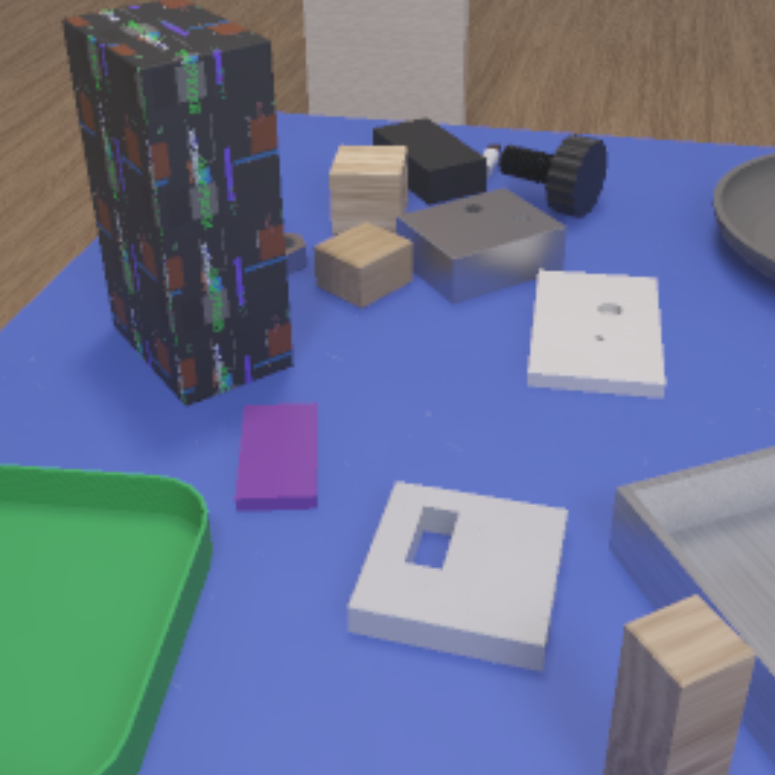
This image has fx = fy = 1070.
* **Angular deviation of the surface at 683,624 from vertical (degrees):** 90
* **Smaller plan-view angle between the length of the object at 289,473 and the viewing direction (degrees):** 3
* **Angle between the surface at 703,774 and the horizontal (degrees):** 90
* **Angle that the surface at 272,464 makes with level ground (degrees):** 0
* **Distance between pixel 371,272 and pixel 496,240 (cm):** 7.0
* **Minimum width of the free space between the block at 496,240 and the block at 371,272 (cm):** 0.7
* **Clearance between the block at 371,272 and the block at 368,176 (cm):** 3.1
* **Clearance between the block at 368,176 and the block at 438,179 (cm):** 1.3
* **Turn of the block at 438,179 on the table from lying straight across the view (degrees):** 64
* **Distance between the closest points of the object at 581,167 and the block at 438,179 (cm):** 1.1
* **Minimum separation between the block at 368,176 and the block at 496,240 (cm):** 2.1
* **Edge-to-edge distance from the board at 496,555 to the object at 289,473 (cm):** 3.0
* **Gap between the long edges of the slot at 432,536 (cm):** 1.4
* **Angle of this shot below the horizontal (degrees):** 35
